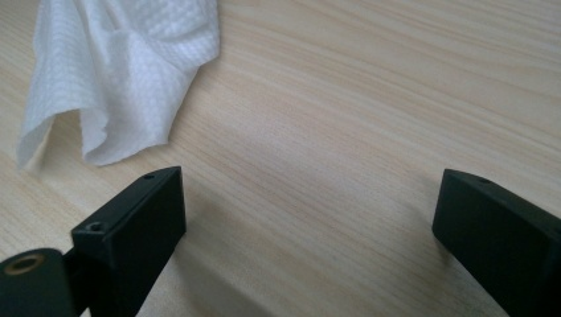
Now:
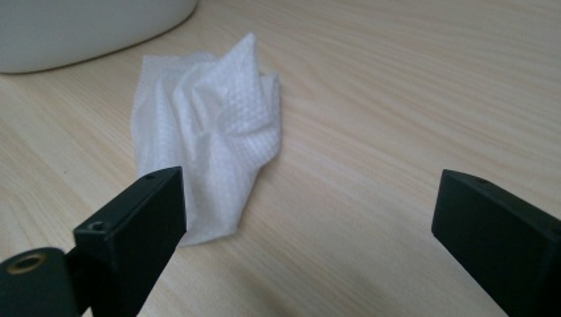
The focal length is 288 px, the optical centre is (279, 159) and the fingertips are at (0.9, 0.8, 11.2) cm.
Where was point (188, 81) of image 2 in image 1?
out of view
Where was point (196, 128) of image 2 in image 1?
[109, 26]
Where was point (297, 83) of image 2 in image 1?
out of view
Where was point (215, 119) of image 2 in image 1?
[131, 14]
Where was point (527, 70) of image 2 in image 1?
out of view
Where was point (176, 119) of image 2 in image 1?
[80, 14]
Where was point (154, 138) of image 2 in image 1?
[49, 32]
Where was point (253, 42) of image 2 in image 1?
out of view
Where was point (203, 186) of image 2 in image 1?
[123, 97]
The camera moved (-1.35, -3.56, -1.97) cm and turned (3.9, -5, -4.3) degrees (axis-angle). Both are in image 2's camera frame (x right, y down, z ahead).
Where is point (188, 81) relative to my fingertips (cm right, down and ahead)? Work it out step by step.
Same point in image 1: out of view, so can't triangulate
Depth ≈ 16.1 cm
Right of the camera = (x − centre x) × depth / focal length = (188 − 279) × 16.1 / 288 = -5.1 cm
Down from the camera = (y − centre y) × depth / focal length = (81 − 159) × 16.1 / 288 = -4.4 cm
Offset = (right, down, depth) − fingertips = (-5.1, -4.4, 16.1) − (0.9, 0.8, 11.2) = (-6.0, -5.2, 4.9) cm
Would the fingertips close on that exact spot? no
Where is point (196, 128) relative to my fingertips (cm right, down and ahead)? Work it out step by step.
Same point in image 1: (109, 26)
Lens distortion: small
Without the rotation = (109, 26) rotated by (-3.9, 5, 4.3) degrees = (154, 44)
Disparity in y = 44 − 128 = -84 px
Pixels from centre = 44 − 159 = -115 px
Depth = (focal length × move down − pixels from centre × move ahead) / disparity = (288 × (-3.56) − (-115) × (-1.97)) / (-84) = (-1025.28 − 226.55) / (-84) = -1251.83 / (-84) = 14.9 cm
Right of the camera = (x − centre x) × depth / focal length = (196 − 279) × 14.9 / 288 = -4.3 cm
Down from the camera = (y − centre y) × depth / focal length = (128 − 159) × 14.9 / 288 = -1.6 cm
Offset = (right, down, depth) − fingertips = (-4.3, -1.6, 14.9) − (0.9, 0.8, 11.2) = (-5.2, -2.4, 3.7) cm
Would the fingertips close on that exact spot? no
